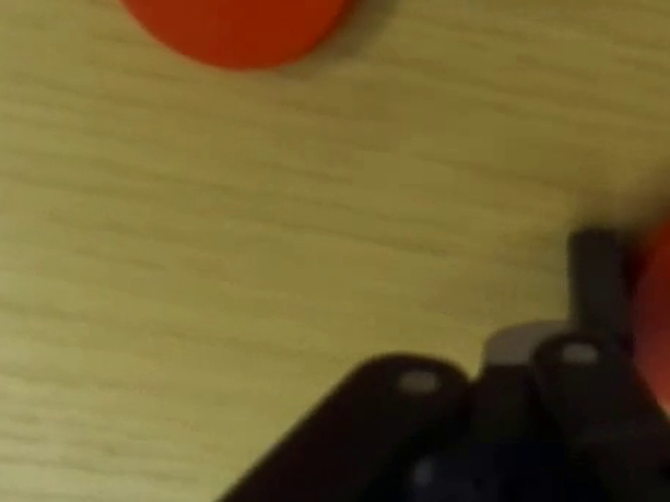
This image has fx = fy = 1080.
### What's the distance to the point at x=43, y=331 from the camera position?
0.190m

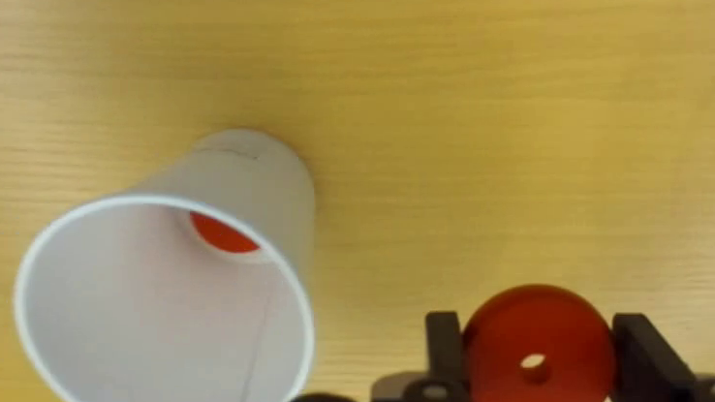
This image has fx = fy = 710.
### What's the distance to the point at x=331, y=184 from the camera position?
0.308m

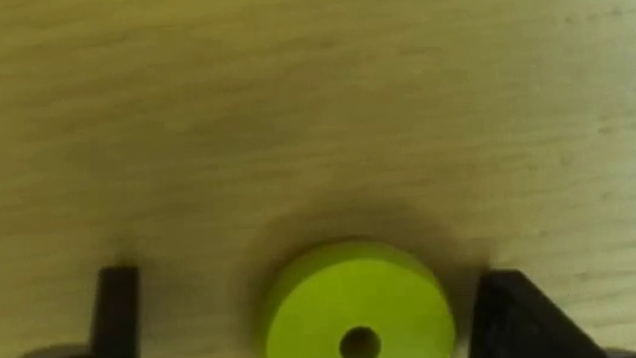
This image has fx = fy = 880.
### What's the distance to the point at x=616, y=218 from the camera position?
0.180m

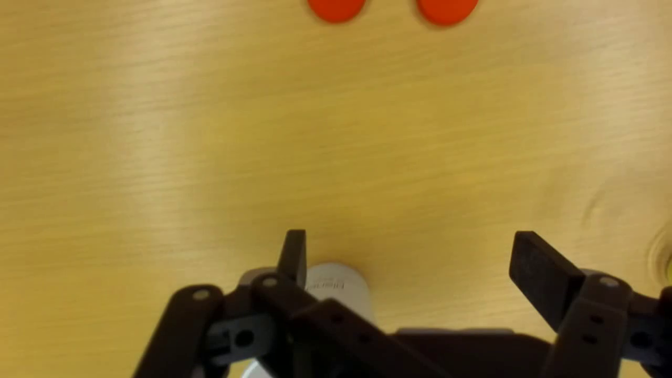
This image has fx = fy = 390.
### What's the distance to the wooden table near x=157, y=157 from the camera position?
0.278m

